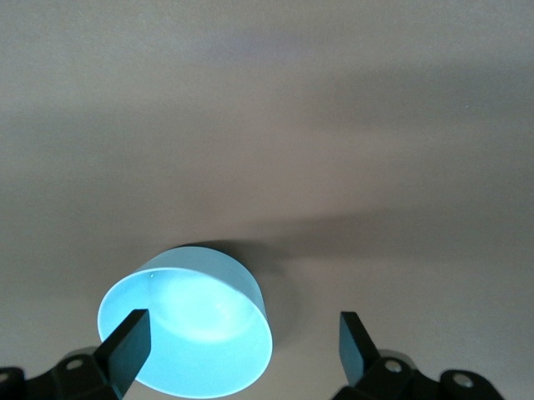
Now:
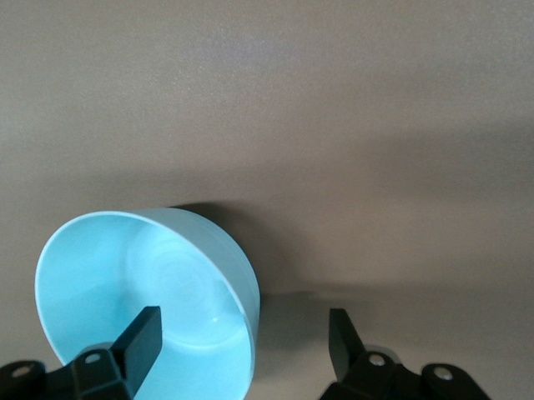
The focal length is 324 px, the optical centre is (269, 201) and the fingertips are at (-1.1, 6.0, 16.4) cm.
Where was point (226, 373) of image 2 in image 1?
[246, 351]
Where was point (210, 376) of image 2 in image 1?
[232, 355]
